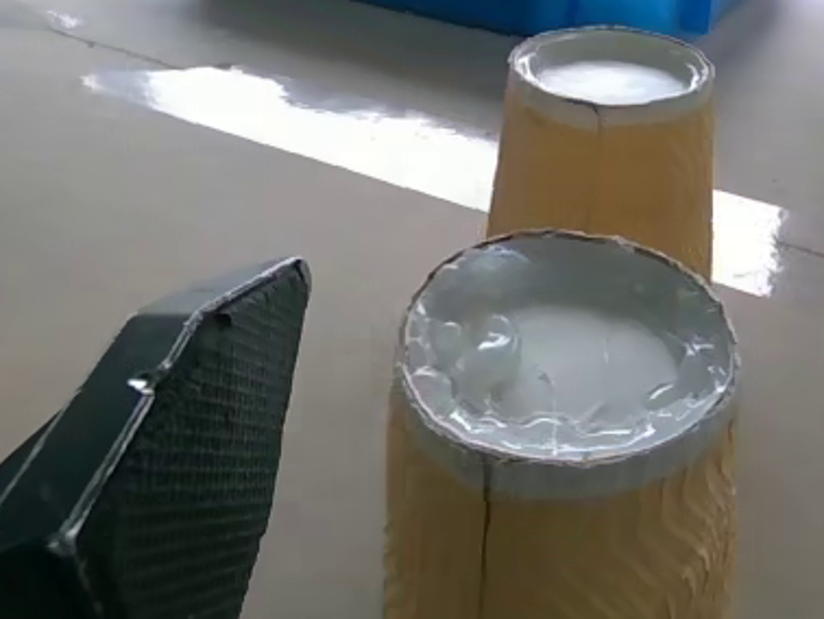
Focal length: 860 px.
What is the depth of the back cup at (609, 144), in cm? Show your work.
True size ≈ 5.2 cm
Edge pixels: (499, 130), (713, 158)
Apparent size = √((713 − 499)² + (158 − 130)²) = 216 px
Depth = focal length × true size / apparent size = 860 × 5.2 / 216 = 20.7 cm
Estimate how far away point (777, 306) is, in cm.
26.1
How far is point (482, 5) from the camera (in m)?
0.44
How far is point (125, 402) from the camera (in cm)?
6.5
